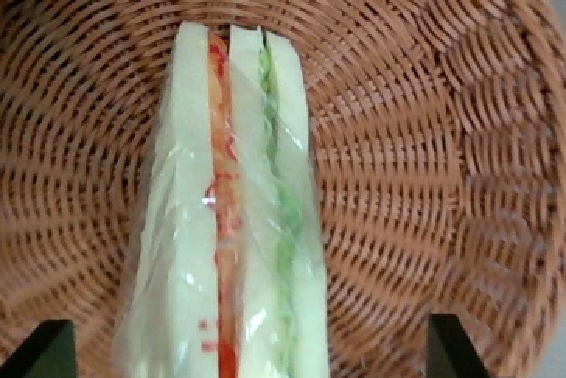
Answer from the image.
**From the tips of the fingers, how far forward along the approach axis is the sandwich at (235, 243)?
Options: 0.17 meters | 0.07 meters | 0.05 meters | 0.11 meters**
0.05 meters

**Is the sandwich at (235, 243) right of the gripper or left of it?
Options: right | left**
left

